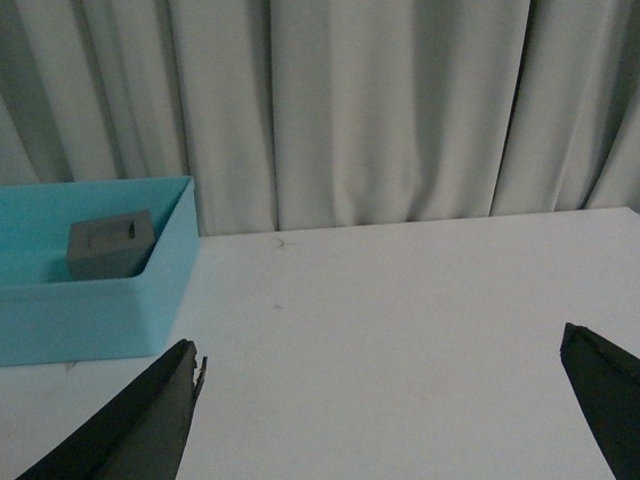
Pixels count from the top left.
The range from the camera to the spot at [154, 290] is 44cm.
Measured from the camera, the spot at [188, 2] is 50cm away.
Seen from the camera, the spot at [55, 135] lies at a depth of 58cm.
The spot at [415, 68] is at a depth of 57cm.
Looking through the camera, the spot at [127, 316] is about 42cm away.
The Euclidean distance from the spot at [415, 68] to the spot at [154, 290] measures 40cm.
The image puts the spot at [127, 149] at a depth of 59cm.
